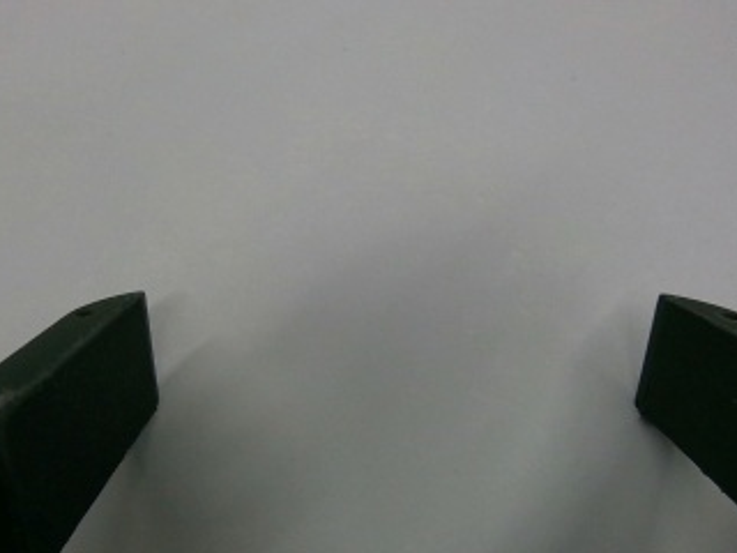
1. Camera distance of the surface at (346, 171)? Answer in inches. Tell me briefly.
The z-distance from the camera to the surface at (346, 171) is 4.9 inches.
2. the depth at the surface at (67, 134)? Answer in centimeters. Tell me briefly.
The estimated depth of the surface at (67, 134) from the camera is 12.9 centimeters.
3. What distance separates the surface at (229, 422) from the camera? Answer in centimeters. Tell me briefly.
In this image, the depth of the surface at (229, 422) is roughly 9.7 centimeters.
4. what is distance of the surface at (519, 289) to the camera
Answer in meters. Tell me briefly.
Seen from the camera, the surface at (519, 289) lies at a depth of 0.111 meters.
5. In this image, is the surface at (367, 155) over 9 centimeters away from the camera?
yes
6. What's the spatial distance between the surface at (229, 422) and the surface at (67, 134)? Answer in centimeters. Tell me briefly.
The straight-line distance between the surface at (229, 422) and the surface at (67, 134) is 9.0 centimeters.
